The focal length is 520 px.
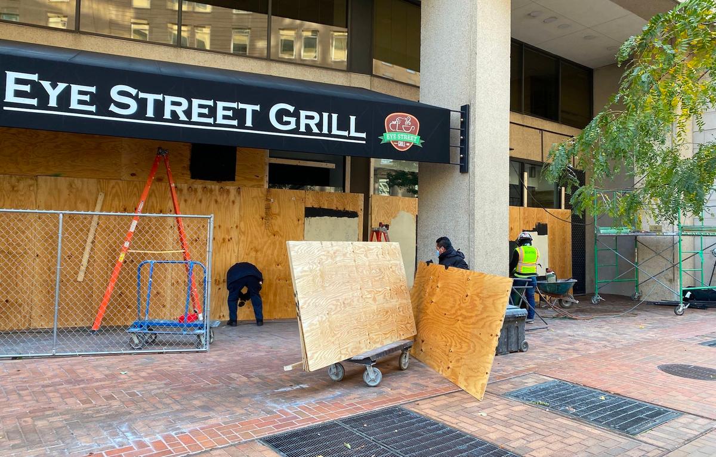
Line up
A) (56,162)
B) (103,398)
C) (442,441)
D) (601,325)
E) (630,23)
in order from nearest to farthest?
(442,441), (103,398), (56,162), (601,325), (630,23)

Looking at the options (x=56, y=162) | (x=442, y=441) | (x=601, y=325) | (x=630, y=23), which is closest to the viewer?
(x=442, y=441)

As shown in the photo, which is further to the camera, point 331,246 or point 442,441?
point 331,246

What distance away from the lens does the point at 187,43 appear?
1016cm

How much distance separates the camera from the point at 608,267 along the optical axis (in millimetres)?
16703

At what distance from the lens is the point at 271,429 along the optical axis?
4.78 m

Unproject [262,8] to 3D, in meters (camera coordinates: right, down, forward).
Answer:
(-1.95, -4.52, 10.77)

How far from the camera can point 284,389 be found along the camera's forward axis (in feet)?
19.7

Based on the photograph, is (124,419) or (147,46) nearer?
(124,419)

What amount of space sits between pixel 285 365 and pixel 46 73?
4896 mm

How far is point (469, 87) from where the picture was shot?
915cm

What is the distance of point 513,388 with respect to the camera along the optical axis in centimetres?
624

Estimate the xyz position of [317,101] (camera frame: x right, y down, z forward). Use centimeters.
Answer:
(-64, -199, 823)

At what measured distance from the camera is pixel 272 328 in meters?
9.88

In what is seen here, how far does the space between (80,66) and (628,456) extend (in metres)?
7.56

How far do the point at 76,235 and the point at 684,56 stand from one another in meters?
9.26

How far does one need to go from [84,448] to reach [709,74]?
6813mm

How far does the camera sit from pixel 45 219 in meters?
8.95

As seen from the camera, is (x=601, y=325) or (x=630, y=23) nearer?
(x=601, y=325)

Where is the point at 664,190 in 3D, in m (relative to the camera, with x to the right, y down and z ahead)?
(3.10, -0.38, 5.31)

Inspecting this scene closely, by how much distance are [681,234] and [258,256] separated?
34.6 feet

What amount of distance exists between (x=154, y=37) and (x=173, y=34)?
1.15 feet

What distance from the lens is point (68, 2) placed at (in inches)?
367
